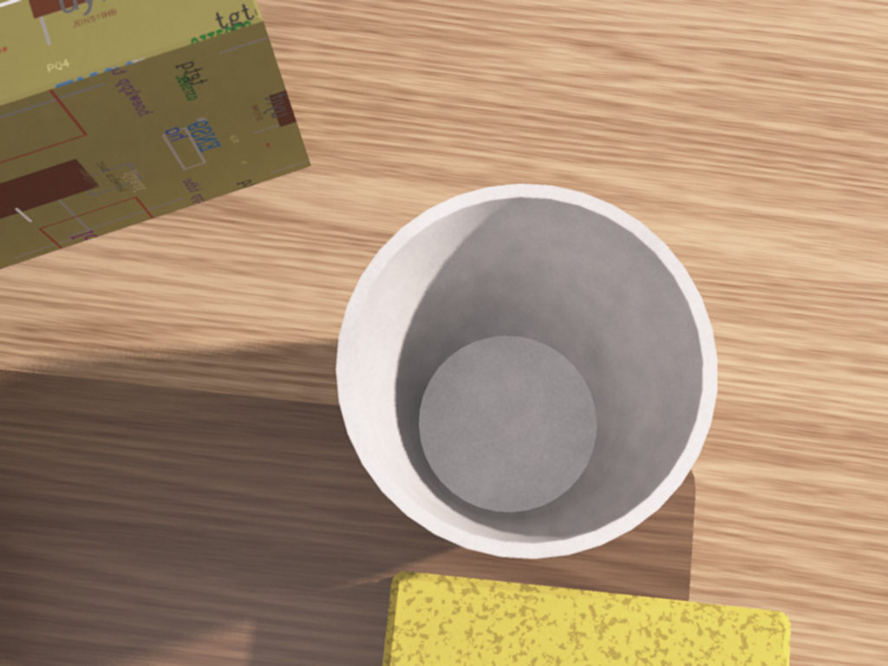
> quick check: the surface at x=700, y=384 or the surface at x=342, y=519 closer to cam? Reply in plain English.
The surface at x=700, y=384 is the nearer one.
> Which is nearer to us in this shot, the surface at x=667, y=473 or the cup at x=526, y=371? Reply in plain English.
The surface at x=667, y=473 sits closer.
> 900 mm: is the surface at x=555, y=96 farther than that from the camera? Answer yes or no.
no
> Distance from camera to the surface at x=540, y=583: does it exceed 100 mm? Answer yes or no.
yes
